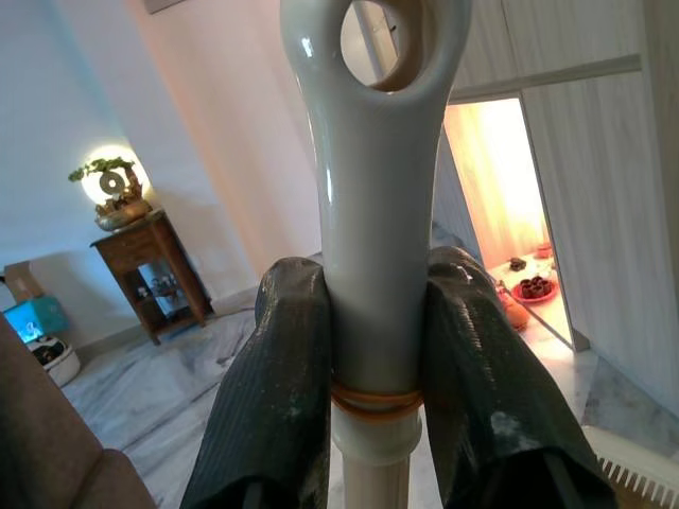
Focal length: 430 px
(1) Could you estimate how far pixel column 439, row 120 is from the camera?
Solution: 7.0 centimetres
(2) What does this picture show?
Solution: Two black gripper fingers hold a pale, glossy handle with a hole at its end, inside a home with a marble-look floor and a warmly lit nook on the right.
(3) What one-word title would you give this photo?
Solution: Grip
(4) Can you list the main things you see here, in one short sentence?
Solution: A pale handle held by black gripper fingers, a small wooden table with a plant-like ornament, a lit cabinet opening, a red plate of round dark items and a marble-look floor.
